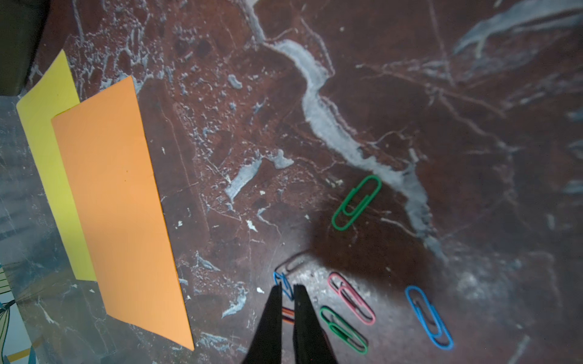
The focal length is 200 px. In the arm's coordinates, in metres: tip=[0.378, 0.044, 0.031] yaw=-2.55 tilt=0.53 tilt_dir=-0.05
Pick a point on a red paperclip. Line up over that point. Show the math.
Red paperclip: at (345, 291)
Going straight down, the gripper lands at: (287, 295)
Offset right in the image ≈ 0.023 m
Offset up in the image ≈ -0.003 m
Image right, in the arm's axes = (cos(yaw), sin(yaw)) = (cos(-2.55), sin(-2.55)) = (-0.830, -0.558)
Image up, in the arm's axes = (-sin(yaw), cos(yaw)) = (0.558, -0.830)
Move = offset right * image right + offset up * image up = 0.023 * (-0.830, -0.558) + (-0.003) * (0.558, -0.830) = (-0.021, -0.010) m
New position = tip + move = (0.378, 0.044) + (-0.021, -0.010) = (0.357, 0.034) m
Distance to move = sqrt((-0.021)^2 + (-0.010)^2) = 0.023 m
Already lined up (within 0.02 m)? 0.023 >= 0.02, so no
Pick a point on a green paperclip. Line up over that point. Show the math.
Green paperclip: at (357, 211)
Going straight down, the gripper lands at: (287, 295)
Offset right in the image ≈ 0.026 m
Offset up in the image ≈ 0.038 m
Image right, in the arm's axes = (cos(yaw), sin(yaw)) = (cos(-2.55), sin(-2.55)) = (-0.830, -0.558)
Image up, in the arm's axes = (-sin(yaw), cos(yaw)) = (0.558, -0.830)
Move = offset right * image right + offset up * image up = 0.026 * (-0.830, -0.558) + 0.038 * (0.558, -0.830) = (0.000, -0.046) m
New position = tip + move = (0.378, 0.044) + (0.000, -0.046) = (0.378, -0.002) m
Distance to move = sqrt(0.000^2 + (-0.046)^2) = 0.046 m
Already lined up (within 0.02 m)? 0.046 >= 0.02, so no
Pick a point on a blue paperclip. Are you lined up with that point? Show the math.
Blue paperclip: at (442, 330)
Going straight down, the gripper lands at: (287, 295)
Offset right in the image ≈ 0.063 m
Offset up in the image ≈ -0.008 m
Image right, in the arm's axes = (cos(yaw), sin(yaw)) = (cos(-2.55), sin(-2.55)) = (-0.830, -0.558)
Image up, in the arm's axes = (-sin(yaw), cos(yaw)) = (0.558, -0.830)
Move = offset right * image right + offset up * image up = 0.063 * (-0.830, -0.558) + (-0.008) * (0.558, -0.830) = (-0.057, -0.029) m
New position = tip + move = (0.378, 0.044) + (-0.057, -0.029) = (0.321, 0.015) m
Distance to move = sqrt((-0.057)^2 + (-0.029)^2) = 0.064 m
Lined up (within 0.02 m)? 0.064 >= 0.02, so no
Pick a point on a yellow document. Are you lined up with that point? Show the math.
Yellow document: at (51, 97)
Going straight down, the gripper lands at: (287, 295)
Offset right in the image ≈ -0.271 m
Offset up in the image ≈ 0.107 m
Image right, in the arm's axes = (cos(yaw), sin(yaw)) = (cos(-2.55), sin(-2.55)) = (-0.830, -0.558)
Image up, in the arm's axes = (-sin(yaw), cos(yaw)) = (0.558, -0.830)
Move = offset right * image right + offset up * image up = -0.271 * (-0.830, -0.558) + 0.107 * (0.558, -0.830) = (0.285, 0.062) m
New position = tip + move = (0.378, 0.044) + (0.285, 0.062) = (0.663, 0.106) m
Distance to move = sqrt(0.285^2 + 0.062^2) = 0.292 m
Lined up (within 0.02 m)? 0.292 >= 0.02, so no
